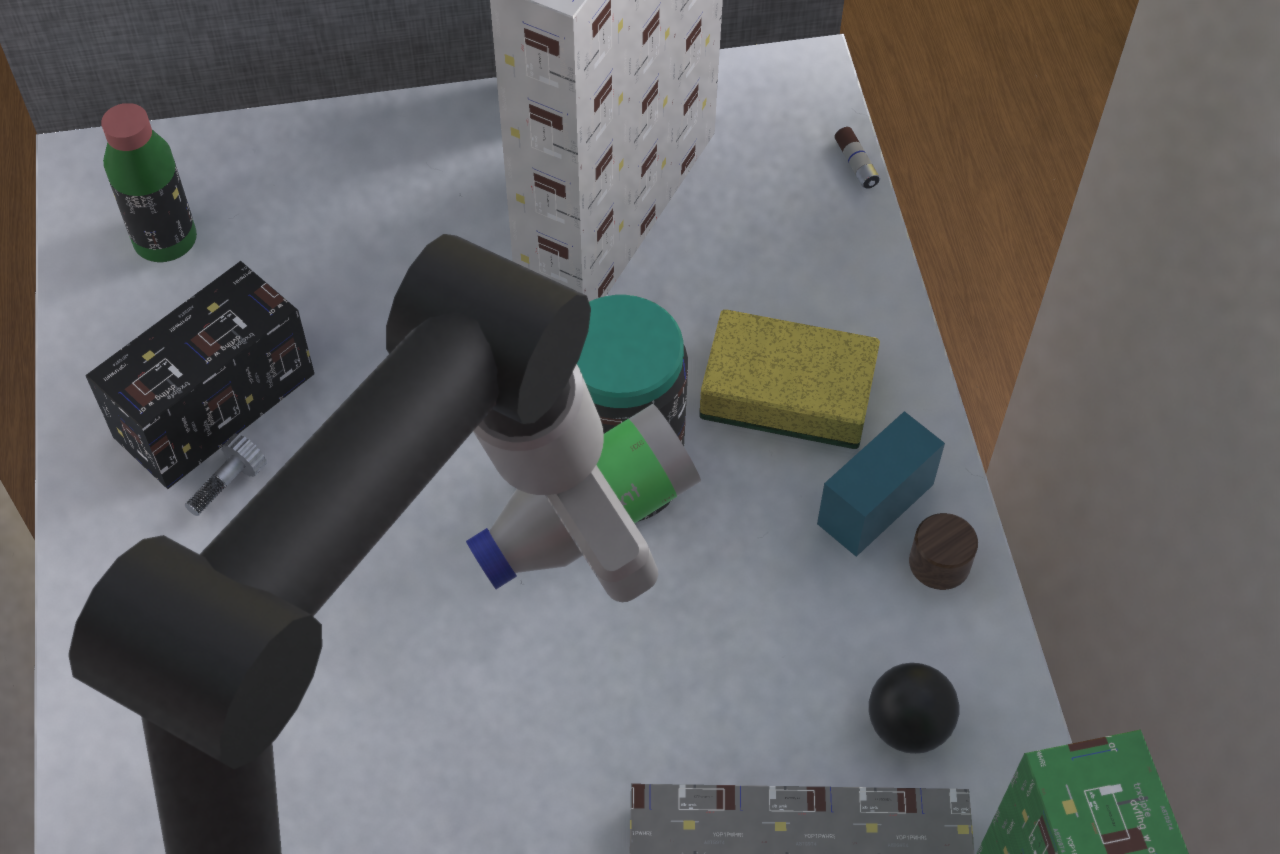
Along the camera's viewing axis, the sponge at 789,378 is 119.4 cm out.
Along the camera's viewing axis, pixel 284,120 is 135.6 cm out.
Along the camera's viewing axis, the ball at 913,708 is 105.1 cm out.
